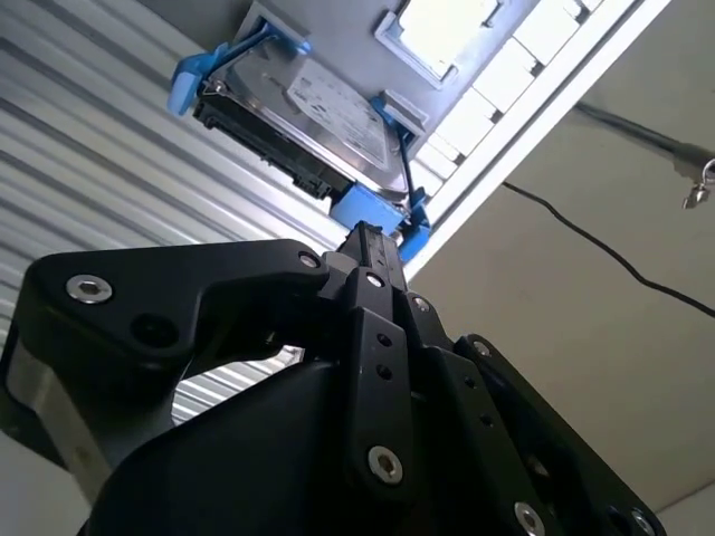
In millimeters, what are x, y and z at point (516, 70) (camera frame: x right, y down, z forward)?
(113, -136, 307)

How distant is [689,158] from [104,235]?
57.2cm

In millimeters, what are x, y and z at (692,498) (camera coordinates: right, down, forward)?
(1575, 1091, 2054)

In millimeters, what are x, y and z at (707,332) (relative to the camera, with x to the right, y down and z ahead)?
(1219, 230, 1516)

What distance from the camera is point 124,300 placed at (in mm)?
73

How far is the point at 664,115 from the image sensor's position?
3.713ft

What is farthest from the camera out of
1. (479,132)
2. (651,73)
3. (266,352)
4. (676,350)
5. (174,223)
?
(676,350)

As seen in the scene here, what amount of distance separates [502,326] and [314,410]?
152.8cm

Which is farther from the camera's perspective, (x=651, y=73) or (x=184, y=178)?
(x=651, y=73)

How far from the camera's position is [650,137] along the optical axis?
0.518 meters

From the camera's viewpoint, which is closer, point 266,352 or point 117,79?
point 266,352

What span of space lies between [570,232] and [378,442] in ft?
4.585

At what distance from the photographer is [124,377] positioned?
66mm

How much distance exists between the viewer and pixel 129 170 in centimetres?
35.0

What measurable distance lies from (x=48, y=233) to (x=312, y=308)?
374 millimetres

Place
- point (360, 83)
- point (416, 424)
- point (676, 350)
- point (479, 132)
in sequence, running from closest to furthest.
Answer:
1. point (416, 424)
2. point (360, 83)
3. point (479, 132)
4. point (676, 350)

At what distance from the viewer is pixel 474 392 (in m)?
0.090

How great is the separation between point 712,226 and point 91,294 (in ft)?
5.398

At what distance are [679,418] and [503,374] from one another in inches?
86.24

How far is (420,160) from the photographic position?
0.343 meters

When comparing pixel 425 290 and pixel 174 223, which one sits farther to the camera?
pixel 425 290

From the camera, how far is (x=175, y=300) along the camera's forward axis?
7.9cm

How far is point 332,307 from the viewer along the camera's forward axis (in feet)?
0.372
